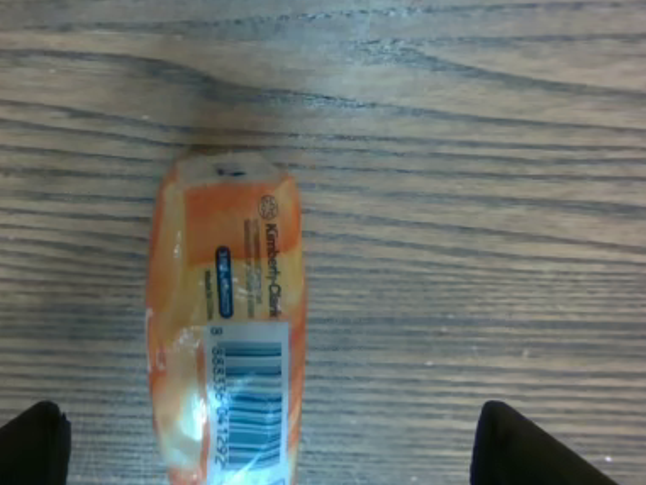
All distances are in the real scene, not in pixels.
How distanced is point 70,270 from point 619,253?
0.503ft

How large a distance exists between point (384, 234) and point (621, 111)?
0.071 meters

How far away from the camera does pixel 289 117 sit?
0.470ft

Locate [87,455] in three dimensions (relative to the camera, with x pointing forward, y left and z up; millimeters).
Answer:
(155, 69, -63)

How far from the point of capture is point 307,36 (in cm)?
14.0

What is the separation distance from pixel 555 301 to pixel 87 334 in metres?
0.133

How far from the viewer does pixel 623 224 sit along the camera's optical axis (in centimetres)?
16.3

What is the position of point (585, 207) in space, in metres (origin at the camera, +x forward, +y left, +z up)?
(0.160, -0.072, 0.010)

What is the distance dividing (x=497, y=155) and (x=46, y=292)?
12.8cm

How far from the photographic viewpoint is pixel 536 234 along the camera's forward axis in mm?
160

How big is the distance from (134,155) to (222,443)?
0.254 feet

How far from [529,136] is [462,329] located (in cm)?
5.6

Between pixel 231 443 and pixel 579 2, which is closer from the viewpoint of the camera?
pixel 231 443

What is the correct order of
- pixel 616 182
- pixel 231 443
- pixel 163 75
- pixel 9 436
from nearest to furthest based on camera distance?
pixel 9 436 < pixel 231 443 < pixel 163 75 < pixel 616 182

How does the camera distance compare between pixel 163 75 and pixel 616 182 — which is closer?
pixel 163 75

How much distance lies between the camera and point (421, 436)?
0.551 feet

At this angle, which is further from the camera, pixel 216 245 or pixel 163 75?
pixel 163 75

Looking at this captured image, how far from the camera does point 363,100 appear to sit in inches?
5.72

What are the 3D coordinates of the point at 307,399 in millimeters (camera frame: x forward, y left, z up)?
(160, 5, -45)

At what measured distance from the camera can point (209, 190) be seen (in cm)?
9.6

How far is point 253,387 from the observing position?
0.332ft

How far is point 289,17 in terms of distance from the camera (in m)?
0.138

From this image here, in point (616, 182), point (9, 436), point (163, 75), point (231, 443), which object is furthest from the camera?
point (616, 182)
